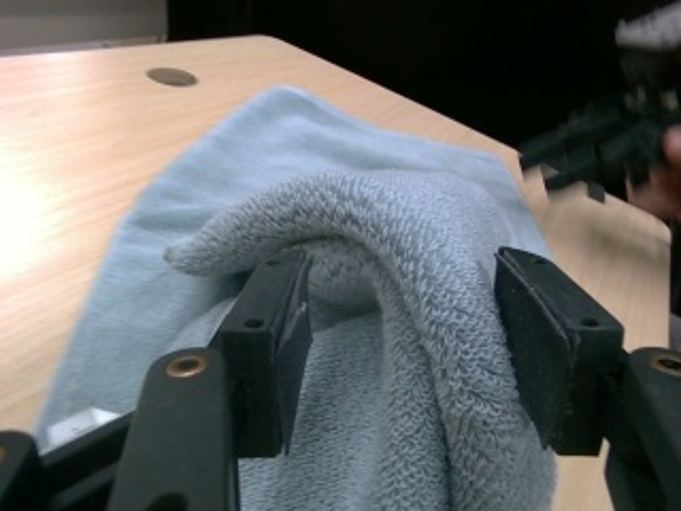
sensor-to-point at 122,369 distance (metres) = 0.211
depth at the point at 456,399 (metres) = 0.092
straight-line distance the point at 122,369 to the point at 635,305 (metres) = 0.375
the point at 277,284 to the point at 171,394 dist (metres) = 0.031
estimated 3D distance, the point at 26,199 to the point at 3,88 (metres) = 0.164
the point at 3,88 vs the point at 277,284 nearer camera = point at 277,284
depth offset the point at 26,199 relative to the point at 171,394 (metres) = 0.231
